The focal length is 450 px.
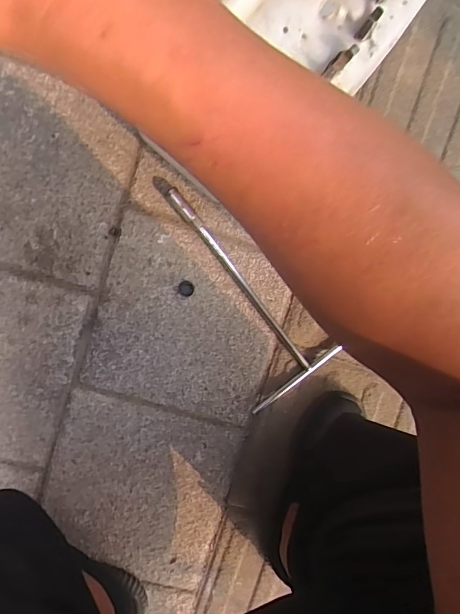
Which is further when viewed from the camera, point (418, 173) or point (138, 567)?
point (138, 567)

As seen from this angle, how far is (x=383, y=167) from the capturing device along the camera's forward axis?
163 millimetres

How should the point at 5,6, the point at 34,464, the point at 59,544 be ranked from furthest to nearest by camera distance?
the point at 34,464 → the point at 59,544 → the point at 5,6

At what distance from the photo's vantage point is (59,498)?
0.613 metres

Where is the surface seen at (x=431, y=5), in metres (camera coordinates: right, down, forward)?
(0.263, -0.393, 0.584)

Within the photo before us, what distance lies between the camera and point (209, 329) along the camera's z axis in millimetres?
610

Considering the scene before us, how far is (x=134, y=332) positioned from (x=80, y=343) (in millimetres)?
73

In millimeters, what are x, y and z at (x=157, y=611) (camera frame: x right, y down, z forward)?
(-106, 442, 649)

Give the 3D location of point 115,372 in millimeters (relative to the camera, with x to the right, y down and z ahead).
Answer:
(-154, 88, 605)

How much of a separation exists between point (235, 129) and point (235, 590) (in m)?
0.696

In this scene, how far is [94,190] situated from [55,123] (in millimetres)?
92

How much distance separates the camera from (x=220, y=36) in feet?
0.493

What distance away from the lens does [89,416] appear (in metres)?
0.606

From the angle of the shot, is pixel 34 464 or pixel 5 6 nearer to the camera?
pixel 5 6

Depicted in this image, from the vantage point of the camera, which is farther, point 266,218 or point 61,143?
point 61,143

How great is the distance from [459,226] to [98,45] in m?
0.138

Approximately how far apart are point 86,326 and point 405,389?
468 mm

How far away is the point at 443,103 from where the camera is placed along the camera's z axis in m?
0.603

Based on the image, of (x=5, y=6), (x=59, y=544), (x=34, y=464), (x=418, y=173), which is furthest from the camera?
(x=34, y=464)

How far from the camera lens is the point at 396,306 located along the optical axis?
175 millimetres

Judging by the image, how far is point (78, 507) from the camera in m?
0.617

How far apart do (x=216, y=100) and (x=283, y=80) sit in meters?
0.027

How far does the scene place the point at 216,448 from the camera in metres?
0.631
